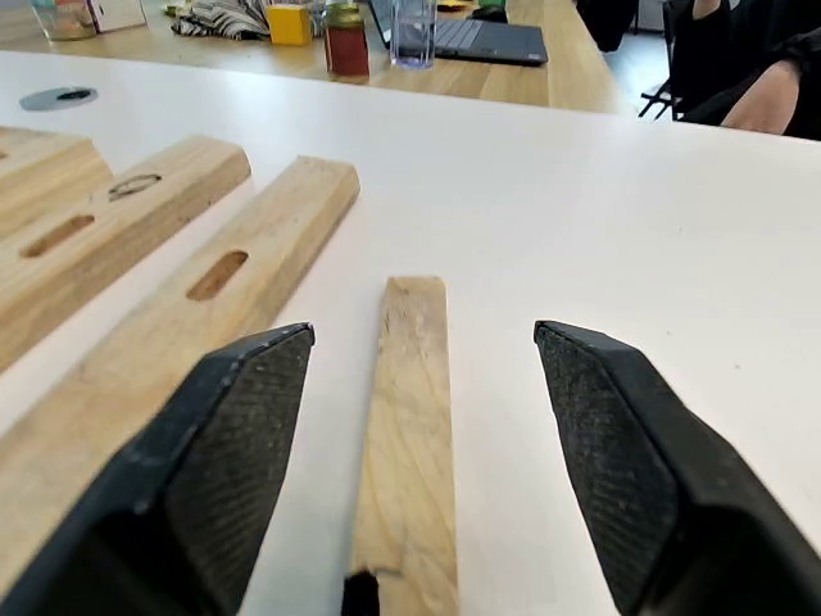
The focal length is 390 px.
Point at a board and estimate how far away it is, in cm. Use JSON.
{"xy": [406, 529], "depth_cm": 10.1}
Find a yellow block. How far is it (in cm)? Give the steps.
Pixel: (289, 19)
Edges: (268, 24), (309, 24)
Size in the image = 309 − 268 = 41 px
True size ≈ 5.8 cm
Distance from the camera = focal length × true size ÷ size in the image = 390 × 5.8 ÷ 41 = 55.2 cm
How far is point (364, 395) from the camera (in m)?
0.14
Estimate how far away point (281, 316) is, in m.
0.16
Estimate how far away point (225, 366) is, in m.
0.07
